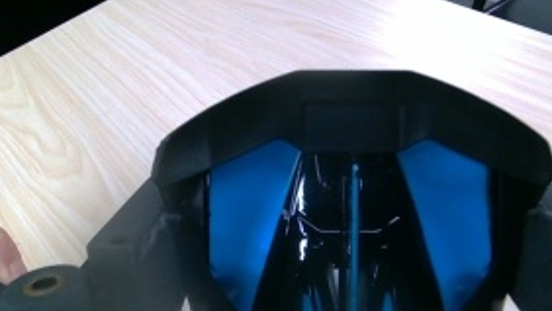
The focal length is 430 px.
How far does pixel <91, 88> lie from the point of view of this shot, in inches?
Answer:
16.3 in
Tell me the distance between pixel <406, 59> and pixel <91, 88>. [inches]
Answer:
11.4 in
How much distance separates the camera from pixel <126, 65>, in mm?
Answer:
429 mm
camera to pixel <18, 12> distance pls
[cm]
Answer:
73.5 cm
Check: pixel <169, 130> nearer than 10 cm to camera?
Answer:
no
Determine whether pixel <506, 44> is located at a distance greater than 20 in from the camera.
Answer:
no
